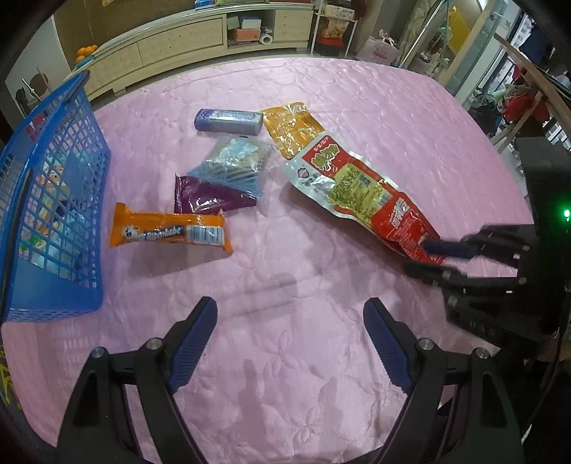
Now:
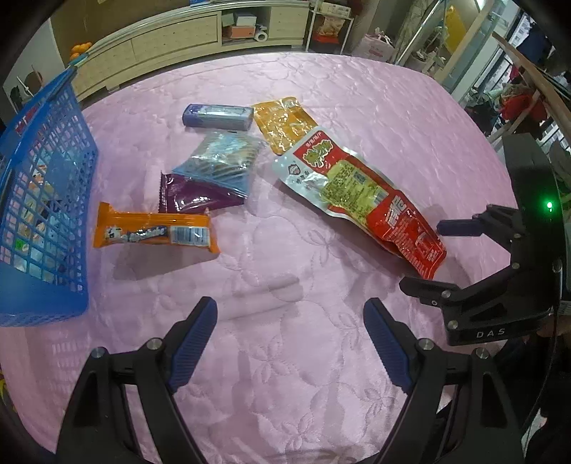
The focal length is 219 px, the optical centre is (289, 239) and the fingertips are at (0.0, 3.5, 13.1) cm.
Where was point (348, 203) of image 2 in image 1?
[354, 204]
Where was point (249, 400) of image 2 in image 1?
[260, 393]
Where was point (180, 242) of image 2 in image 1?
[195, 240]
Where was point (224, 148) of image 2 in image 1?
[236, 152]
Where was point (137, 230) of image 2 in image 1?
[153, 229]
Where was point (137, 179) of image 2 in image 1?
[151, 181]
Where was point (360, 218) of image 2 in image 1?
[366, 219]
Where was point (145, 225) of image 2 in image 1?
[161, 224]
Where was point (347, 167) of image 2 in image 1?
[353, 171]
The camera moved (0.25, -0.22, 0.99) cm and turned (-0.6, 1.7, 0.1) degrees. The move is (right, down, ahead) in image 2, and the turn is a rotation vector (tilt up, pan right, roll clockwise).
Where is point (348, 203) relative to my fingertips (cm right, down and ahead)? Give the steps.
Match in image 1: (354, 204)
Lens distortion: small
Without the rotation = (354, 204) rotated by (0.6, -1.7, -0.1) degrees = (347, 202)
Shift in x = 347 - 348 = -1 px, too small to triangulate
Depth ≈ 17.8 cm
Right of the camera ≈ 5.0 cm
Down from the camera ≈ -3.1 cm
From the fingertips = (right, down, depth) - fingertips = (5.0, -3.1, 17.8) - (0.0, 3.5, 13.1) = (5.0, -6.6, 4.7) cm
Between the fingers? no
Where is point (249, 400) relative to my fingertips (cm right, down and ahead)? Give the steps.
Match in image 1: (260, 393)
Lens distortion: too large to triangulate
Depth ≈ 12.1 cm
Right of the camera ≈ -2.8 cm
Down from the camera ≈ 11.3 cm
From the fingertips = (right, down, depth) - fingertips = (-2.8, 11.3, 12.1) - (0.0, 3.5, 13.1) = (-2.8, 7.8, -1.0) cm
Between the fingers? no
